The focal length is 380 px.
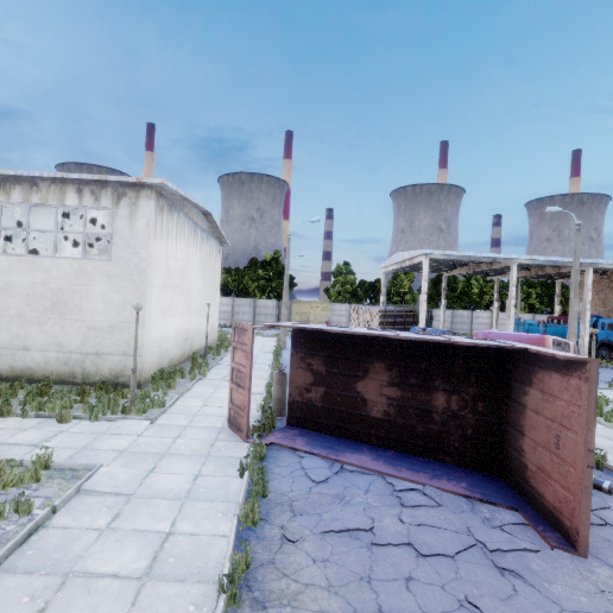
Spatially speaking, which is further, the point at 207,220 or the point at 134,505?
the point at 207,220

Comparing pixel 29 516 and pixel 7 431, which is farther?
pixel 7 431

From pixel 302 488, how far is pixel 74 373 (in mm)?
11206

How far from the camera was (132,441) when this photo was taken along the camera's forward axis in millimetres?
9457

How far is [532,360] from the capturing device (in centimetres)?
770

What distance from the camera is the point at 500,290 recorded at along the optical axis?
61017mm

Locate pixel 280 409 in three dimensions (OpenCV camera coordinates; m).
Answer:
(-0.86, 3.31, 12.27)

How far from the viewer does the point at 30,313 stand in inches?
561

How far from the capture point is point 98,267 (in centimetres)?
1436

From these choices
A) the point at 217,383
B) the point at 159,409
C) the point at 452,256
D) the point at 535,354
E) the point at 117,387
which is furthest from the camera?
the point at 452,256

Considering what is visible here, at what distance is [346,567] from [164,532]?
9.25 feet

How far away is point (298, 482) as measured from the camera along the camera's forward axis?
7971mm

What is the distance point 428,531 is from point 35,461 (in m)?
7.39

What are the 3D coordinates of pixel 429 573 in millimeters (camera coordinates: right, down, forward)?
(1741, 3812, 5586)

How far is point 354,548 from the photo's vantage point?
600 centimetres

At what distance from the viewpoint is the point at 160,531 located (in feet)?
19.4

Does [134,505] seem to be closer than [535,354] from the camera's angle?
Yes

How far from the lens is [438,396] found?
932cm

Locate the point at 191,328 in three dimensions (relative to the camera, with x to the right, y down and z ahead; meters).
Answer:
(-6.82, 1.29, 22.14)

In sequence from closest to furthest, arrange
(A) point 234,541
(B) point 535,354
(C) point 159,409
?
1. (A) point 234,541
2. (B) point 535,354
3. (C) point 159,409

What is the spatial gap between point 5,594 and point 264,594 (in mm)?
3168

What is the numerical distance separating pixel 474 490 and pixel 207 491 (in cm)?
539

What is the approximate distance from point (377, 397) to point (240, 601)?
6.10 metres
